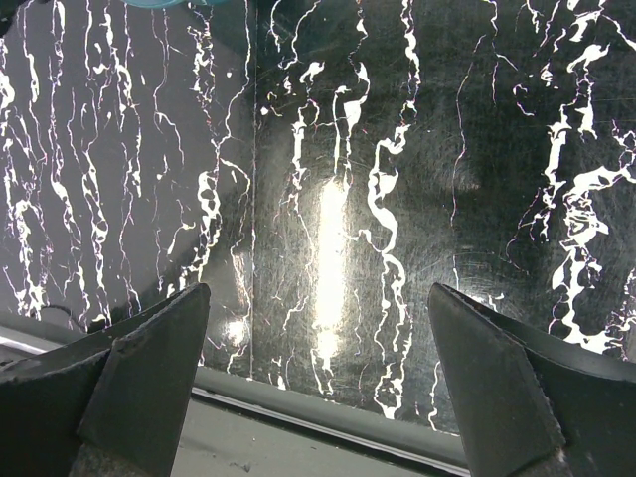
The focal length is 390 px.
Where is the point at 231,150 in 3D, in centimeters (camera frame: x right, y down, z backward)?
(-8.3, -8.4, -35.4)

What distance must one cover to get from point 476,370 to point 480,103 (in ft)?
0.726

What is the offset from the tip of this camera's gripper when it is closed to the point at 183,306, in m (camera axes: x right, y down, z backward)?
(-0.042, 0.001, 0.026)

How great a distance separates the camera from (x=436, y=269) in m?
0.300

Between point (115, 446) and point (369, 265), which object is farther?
point (369, 265)

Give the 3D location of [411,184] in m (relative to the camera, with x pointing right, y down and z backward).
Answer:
(0.068, -0.045, -0.297)

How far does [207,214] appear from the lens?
0.376 metres

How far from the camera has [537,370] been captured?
7.6 centimetres

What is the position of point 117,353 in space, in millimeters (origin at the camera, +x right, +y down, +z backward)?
(-45, 24, -85)

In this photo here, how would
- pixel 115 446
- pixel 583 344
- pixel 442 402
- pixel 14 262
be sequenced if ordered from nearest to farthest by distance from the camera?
pixel 115 446
pixel 583 344
pixel 442 402
pixel 14 262

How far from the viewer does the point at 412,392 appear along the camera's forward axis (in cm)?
32.3

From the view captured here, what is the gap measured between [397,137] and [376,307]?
13.7cm

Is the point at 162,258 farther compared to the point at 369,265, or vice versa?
the point at 162,258

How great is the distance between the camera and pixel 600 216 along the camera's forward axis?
252 mm

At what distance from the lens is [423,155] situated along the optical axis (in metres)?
0.290

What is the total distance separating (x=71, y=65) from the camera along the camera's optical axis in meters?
0.416

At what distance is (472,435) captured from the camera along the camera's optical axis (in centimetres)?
10.9

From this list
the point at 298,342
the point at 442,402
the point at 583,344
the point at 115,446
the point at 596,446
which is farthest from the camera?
the point at 298,342

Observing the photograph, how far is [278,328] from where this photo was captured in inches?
14.36

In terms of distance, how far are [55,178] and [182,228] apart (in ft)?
0.644

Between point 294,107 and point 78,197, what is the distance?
291mm

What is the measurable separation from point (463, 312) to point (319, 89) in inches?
9.83

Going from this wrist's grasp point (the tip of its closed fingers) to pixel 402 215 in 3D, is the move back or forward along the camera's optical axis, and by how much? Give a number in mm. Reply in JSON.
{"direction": "forward", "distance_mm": 154}

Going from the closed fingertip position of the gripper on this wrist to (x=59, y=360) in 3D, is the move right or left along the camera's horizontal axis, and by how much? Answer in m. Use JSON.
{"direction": "left", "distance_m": 0.052}

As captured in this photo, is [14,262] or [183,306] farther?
[14,262]

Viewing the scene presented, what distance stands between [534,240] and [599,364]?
21.8cm

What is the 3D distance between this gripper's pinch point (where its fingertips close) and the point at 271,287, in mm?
217
